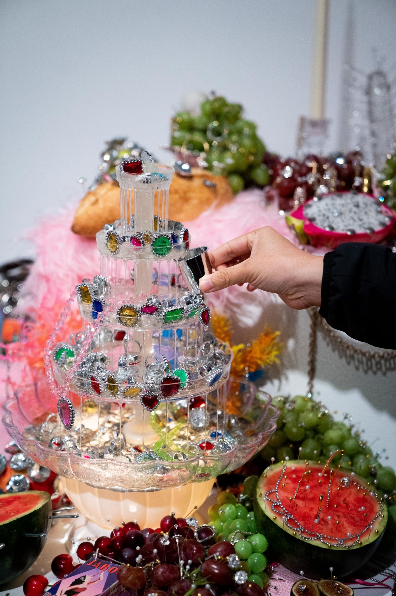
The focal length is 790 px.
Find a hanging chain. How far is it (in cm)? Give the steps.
Location: (311, 351)
Edges: (310, 396), (314, 308)
Span in pixels = sqrt((314 - 310)^2 + (396 - 308)^2) = 88 px
Actual span: about 14.6 cm
Depth = focal length * actual span / span in pixels = 790 * 14.6 / 88 = 131.1 cm
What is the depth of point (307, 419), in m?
1.219
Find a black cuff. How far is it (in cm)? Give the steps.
Location: (325, 284)
Edges: (323, 317), (328, 253)
Span in pixels = sqrt((328 - 323)^2 + (317 - 253)^2) = 64 px
Actual span: about 8.5 cm
Depth = focal length * actual span / span in pixels = 790 * 8.5 / 64 = 104.9 cm
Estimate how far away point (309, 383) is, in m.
1.320
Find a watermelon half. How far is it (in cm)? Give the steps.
Location: (333, 526)
Edges: (256, 490), (377, 544)
Span in pixels = sqrt((377 - 256)^2 + (544 - 490)^2) = 133 px
Actual span: about 17.5 cm
Depth = focal length * actual span / span in pixels = 790 * 17.5 / 133 = 103.9 cm
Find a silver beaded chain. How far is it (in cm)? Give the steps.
Location: (312, 533)
Edges: (264, 498), (371, 528)
Span in pixels = sqrt((371 - 264)^2 + (528 - 498)^2) = 111 px
Actual span: about 14.4 cm
Depth = focal length * actual span / span in pixels = 790 * 14.4 / 111 = 102.5 cm
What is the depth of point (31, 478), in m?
1.175
